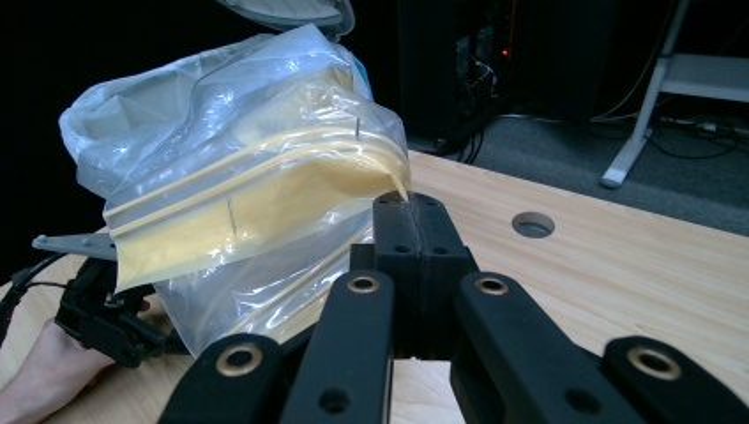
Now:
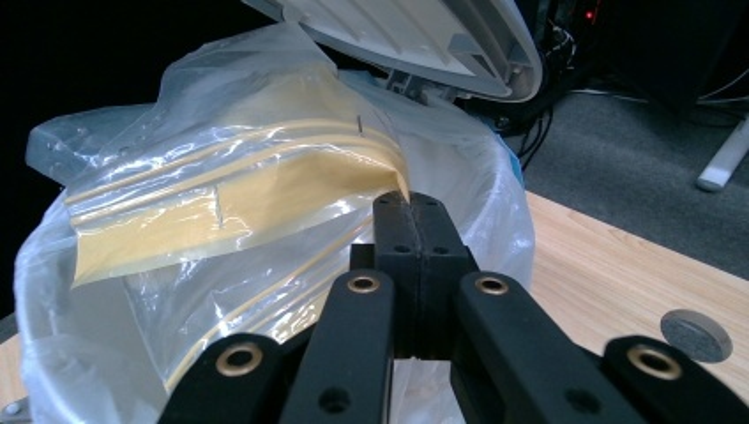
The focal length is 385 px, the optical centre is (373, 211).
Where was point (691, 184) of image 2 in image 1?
[597, 184]
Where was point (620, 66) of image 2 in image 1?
[535, 93]
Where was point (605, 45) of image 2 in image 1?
[521, 76]
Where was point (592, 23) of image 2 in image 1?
[508, 59]
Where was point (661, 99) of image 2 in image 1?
[568, 117]
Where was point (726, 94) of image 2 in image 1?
[619, 113]
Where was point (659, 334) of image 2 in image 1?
[511, 227]
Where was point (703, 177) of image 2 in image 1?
[605, 177]
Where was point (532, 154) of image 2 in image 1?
hidden
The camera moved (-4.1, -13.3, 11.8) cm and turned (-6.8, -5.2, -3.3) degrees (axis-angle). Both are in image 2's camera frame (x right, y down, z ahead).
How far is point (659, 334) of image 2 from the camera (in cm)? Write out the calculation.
In image 1: (511, 227)
Lens distortion: small
Without the rotation = (511, 227) rotated by (6.8, 5.2, 3.3) degrees = (552, 190)
Shift in y = 190 − 334 = -144 px
Pixels from centre = 190 − 211 = -21 px
Depth = (focal length × move down − pixels from centre × move ahead) / shift = (385 × (-13.3) − (-21) × 11.8) / (-144) = (-5120.5 − (-247.8)) / (-144) = -4872.7 / (-144) = 33.8 cm
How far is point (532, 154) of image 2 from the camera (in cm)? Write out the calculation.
In image 1: hidden, so can't triangulate
Depth ≈ 147.0 cm
